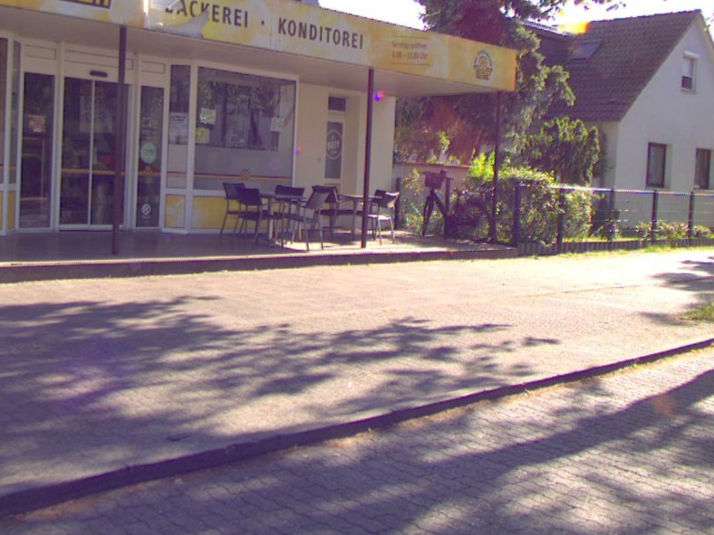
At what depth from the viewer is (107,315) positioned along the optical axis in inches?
290

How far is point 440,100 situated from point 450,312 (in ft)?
37.6

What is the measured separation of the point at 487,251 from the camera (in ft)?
51.2

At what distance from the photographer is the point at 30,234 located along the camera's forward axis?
35.3ft

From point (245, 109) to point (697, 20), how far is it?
670 inches

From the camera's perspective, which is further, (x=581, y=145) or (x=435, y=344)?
(x=581, y=145)

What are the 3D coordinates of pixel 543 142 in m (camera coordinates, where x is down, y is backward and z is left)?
(-2.74, -21.16, -4.12)

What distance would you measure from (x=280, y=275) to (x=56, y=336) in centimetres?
435

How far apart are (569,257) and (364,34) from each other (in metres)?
5.57

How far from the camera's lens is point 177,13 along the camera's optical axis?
10497mm

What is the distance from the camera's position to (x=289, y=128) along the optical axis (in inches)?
626

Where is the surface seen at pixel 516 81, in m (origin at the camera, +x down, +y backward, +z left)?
(-3.16, -16.33, -2.75)

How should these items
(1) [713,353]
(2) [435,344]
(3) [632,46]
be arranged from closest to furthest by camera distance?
(2) [435,344], (1) [713,353], (3) [632,46]

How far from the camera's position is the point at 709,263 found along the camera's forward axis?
17043 mm

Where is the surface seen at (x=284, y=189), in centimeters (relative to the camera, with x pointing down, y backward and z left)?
(-105, -1264, 102)

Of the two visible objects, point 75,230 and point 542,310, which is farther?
point 75,230

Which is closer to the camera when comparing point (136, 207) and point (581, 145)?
point (136, 207)

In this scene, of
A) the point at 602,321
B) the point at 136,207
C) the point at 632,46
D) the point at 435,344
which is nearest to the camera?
the point at 435,344

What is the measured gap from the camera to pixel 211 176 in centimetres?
1365

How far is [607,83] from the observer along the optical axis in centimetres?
2606

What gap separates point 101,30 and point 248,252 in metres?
3.41

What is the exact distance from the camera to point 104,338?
6.64 metres

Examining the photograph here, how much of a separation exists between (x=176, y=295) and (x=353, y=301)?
6.02 feet
